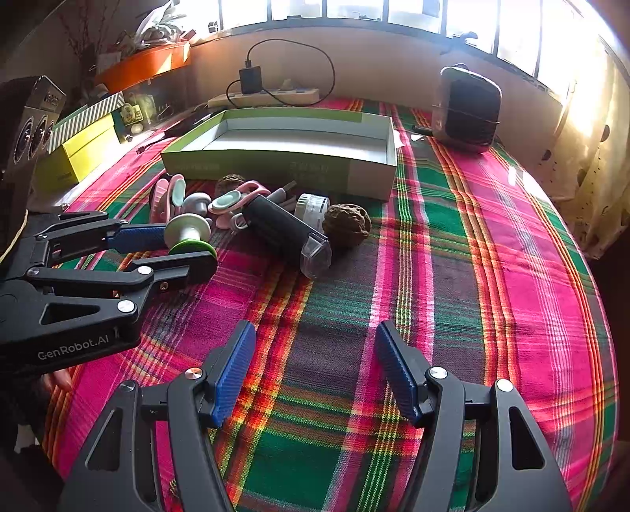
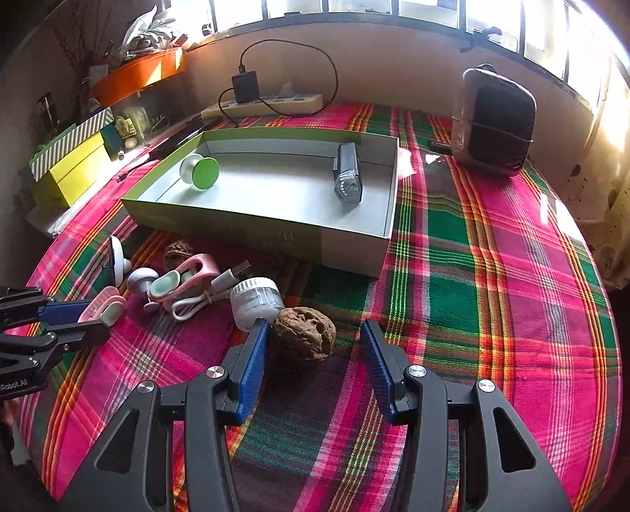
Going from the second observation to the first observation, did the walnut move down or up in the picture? up
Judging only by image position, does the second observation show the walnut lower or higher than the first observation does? lower
